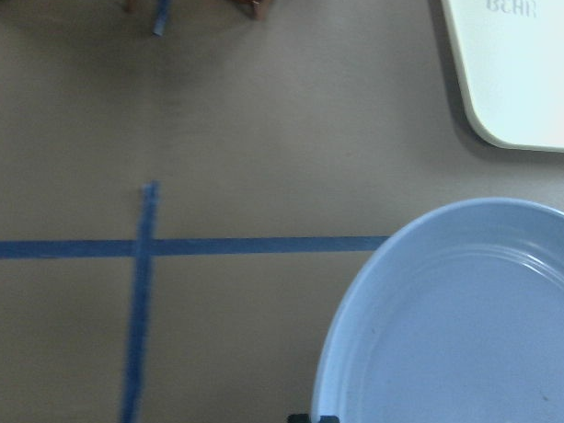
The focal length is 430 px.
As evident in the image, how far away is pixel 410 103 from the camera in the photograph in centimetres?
31.7

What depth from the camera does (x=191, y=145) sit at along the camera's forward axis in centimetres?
25.6

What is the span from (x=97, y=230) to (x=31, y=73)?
0.098 m

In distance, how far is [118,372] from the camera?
0.721 ft

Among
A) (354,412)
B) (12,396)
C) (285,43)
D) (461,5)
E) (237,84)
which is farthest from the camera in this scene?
(461,5)

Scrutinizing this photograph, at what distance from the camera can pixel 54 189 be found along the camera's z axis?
230 mm

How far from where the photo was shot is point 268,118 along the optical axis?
10.91 inches

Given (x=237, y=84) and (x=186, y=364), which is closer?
(x=186, y=364)

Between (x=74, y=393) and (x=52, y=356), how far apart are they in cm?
2.1

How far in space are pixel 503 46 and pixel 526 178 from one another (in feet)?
0.389

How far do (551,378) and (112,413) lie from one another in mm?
222

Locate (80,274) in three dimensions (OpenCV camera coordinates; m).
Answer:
(-0.106, 0.033, 0.225)

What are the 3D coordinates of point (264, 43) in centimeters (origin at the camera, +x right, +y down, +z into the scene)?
(-1.2, -11.3, 28.8)

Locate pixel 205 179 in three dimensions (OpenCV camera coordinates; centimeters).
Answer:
(-4.5, -1.9, 25.3)

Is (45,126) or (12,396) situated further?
(45,126)

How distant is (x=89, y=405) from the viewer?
213mm

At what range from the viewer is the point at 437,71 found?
33.4 centimetres

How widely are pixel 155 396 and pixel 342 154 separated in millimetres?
183

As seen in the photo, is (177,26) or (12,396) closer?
(12,396)

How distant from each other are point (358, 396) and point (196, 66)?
0.212 m

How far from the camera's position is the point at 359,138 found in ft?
0.969

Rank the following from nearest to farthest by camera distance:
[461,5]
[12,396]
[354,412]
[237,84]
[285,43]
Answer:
[354,412] → [12,396] → [237,84] → [285,43] → [461,5]

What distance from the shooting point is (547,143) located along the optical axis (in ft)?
1.120
